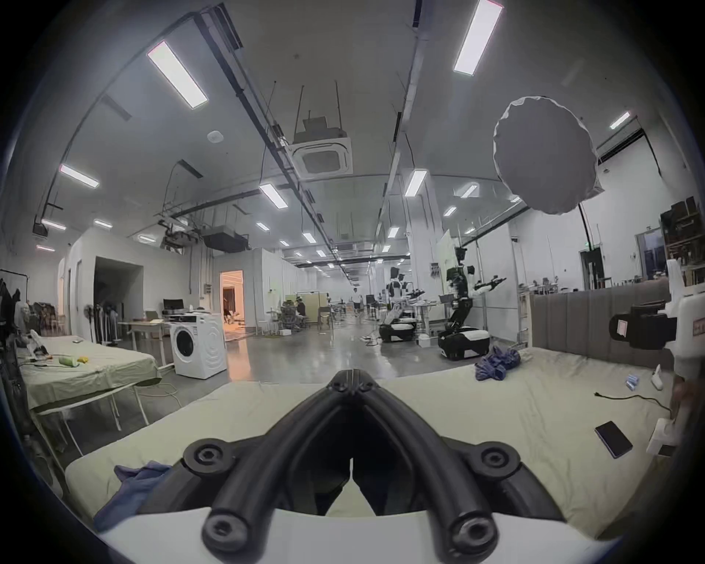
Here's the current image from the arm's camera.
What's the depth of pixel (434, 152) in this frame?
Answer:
5.38 m
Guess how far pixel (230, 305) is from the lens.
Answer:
7.11 m
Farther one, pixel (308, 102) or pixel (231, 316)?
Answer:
pixel (231, 316)
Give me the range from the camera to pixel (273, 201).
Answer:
4.60 m
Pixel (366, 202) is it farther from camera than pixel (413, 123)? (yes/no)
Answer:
yes
